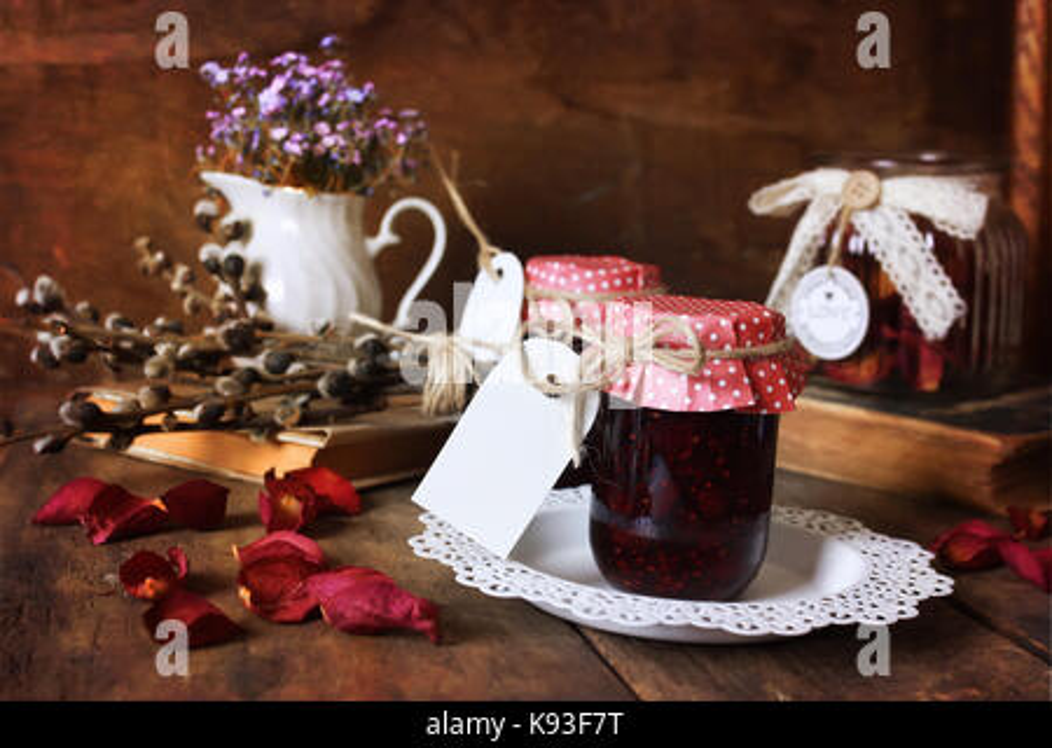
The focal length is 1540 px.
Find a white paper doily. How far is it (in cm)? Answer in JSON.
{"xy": [770, 604], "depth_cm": 53.8}
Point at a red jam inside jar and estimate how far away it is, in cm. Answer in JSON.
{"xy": [688, 442], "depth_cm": 54.9}
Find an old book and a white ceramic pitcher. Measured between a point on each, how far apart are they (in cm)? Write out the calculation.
Old book: at (291, 449), depth ≈ 68.9 cm
White ceramic pitcher: at (321, 251), depth ≈ 78.2 cm
Gap across the image ≈ 9.6 cm
Depth gap = 78.2 - 68.9 = 9.3 cm
Straight-line distance = √(gap across the image² + depth gap²) = √(9.6² + 9.3²) = 13.4 cm
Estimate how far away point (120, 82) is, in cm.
81.5
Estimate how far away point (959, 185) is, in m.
0.749
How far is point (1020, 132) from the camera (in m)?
0.945
